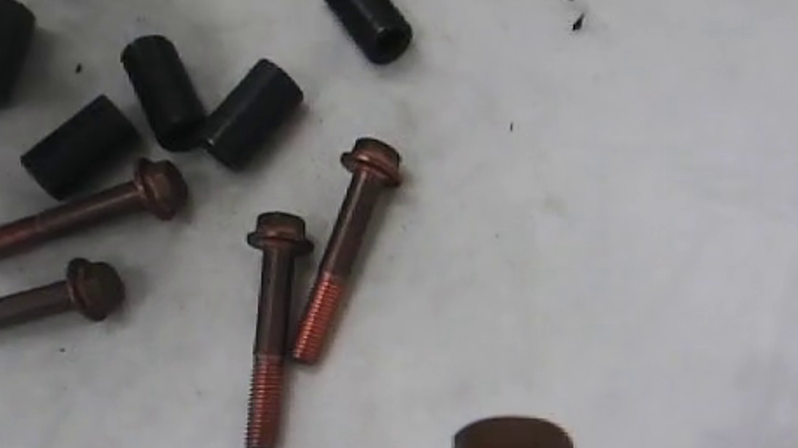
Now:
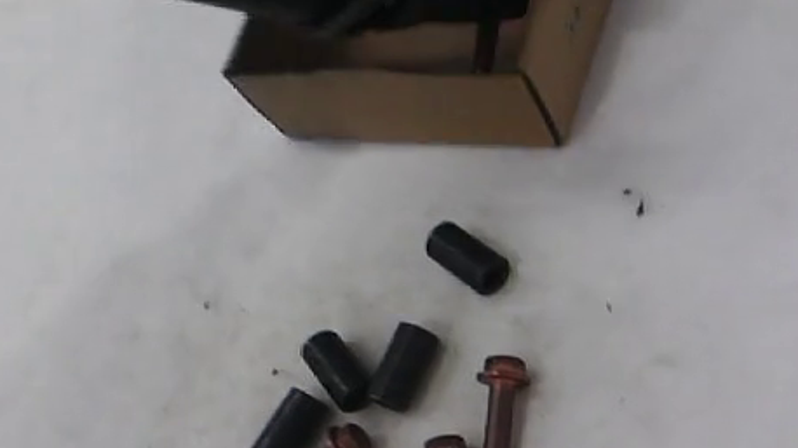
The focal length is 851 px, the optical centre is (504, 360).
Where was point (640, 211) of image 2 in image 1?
[576, 26]
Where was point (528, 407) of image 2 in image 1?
[391, 211]
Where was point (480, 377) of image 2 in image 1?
[344, 158]
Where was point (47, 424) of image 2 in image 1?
out of view
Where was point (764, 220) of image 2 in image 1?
[706, 85]
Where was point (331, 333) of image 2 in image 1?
[167, 43]
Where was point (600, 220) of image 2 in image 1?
[530, 20]
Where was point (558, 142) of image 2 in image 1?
out of view
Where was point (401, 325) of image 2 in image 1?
[262, 62]
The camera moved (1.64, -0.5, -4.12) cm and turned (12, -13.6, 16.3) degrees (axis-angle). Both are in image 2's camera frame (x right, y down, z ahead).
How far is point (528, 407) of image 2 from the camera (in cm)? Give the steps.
Same point in image 1: (391, 211)
Lens distortion: small
With the camera's turn undone = (391, 211) rotated by (-12, 13.6, -16.3) degrees = (581, 398)
Shift in x = 581 − 528 = 53 px
Pixels from centre = 581 − 504 = 77 px
Depth = (focal length × move right − pixels from centre × move ahead) / shift = (851 × 1.64 − 77 × (-4.12)) / 53 = (1395.64 − (-317.24)) / 53 = 1712.88 / 53 = 32.3 cm
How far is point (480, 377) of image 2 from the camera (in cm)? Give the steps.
Same point in image 1: (344, 158)
Lens distortion: small
With the camera's turn undone = (344, 158) rotated by (-12, 13.6, -16.3) degrees = (524, 363)
Shift in x = 524 − 480 = 44 px
Pixels from centre = 524 − 504 = 20 px
Depth = (focal length × move right − pixels from centre × move ahead) / shift = (851 × 1.64 − 20 × (-4.12)) / 44 = (1395.64 − (-82.4)) / 44 = 1478.04 / 44 = 33.6 cm
